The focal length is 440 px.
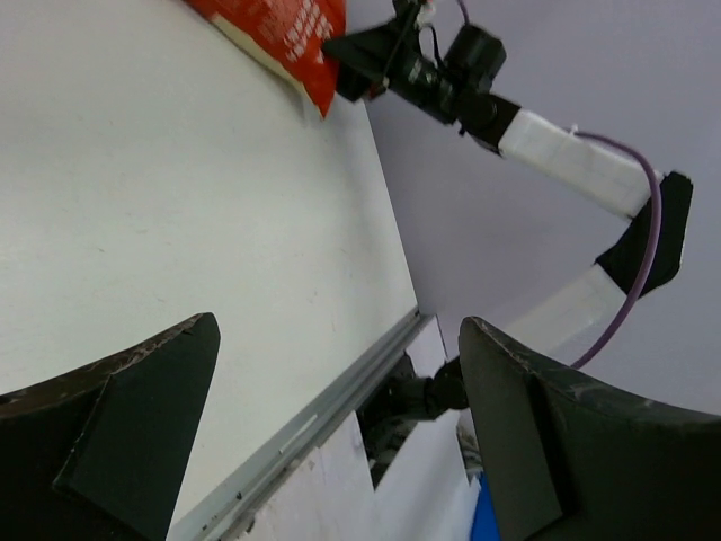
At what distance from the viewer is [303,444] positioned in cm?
46.3

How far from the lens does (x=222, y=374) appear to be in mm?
377

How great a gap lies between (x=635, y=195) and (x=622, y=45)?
1.147 ft

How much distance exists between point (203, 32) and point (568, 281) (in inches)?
26.81

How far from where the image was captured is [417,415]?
605mm

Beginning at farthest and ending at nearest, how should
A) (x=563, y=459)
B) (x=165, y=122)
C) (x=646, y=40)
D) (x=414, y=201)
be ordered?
(x=414, y=201)
(x=646, y=40)
(x=165, y=122)
(x=563, y=459)

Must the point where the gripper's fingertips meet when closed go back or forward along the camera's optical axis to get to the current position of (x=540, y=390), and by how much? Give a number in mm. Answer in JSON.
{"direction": "back", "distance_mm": 64}

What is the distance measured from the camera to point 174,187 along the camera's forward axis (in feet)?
1.207

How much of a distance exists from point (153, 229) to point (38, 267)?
9.2cm

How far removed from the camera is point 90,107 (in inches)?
12.34

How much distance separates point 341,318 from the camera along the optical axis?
57.4cm

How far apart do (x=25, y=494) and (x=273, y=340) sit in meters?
0.381

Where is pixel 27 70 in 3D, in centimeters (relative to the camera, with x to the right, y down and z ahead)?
(-20.7, -13.0, 27.9)

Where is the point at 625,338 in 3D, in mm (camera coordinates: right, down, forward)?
(468, 109, 748)

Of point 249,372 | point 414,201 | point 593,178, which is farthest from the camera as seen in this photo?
point 414,201

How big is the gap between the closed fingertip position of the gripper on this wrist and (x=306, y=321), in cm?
35.9

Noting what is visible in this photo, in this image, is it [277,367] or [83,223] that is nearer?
[83,223]

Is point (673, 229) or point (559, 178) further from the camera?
point (559, 178)

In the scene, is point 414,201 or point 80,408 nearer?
point 80,408

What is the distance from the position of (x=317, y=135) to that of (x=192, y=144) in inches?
9.60

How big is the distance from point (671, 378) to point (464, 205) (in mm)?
454

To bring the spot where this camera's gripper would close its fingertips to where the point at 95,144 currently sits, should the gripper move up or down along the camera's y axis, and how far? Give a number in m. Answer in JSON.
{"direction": "up", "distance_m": 0.109}

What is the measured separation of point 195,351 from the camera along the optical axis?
0.130 meters

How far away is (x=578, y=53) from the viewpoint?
0.697 metres

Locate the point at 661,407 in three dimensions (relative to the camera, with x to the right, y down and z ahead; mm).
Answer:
(52, 22, 73)

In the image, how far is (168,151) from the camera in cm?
37.0

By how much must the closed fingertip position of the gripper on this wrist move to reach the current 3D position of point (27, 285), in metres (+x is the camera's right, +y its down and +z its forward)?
(-0.185, -0.010, 0.107)
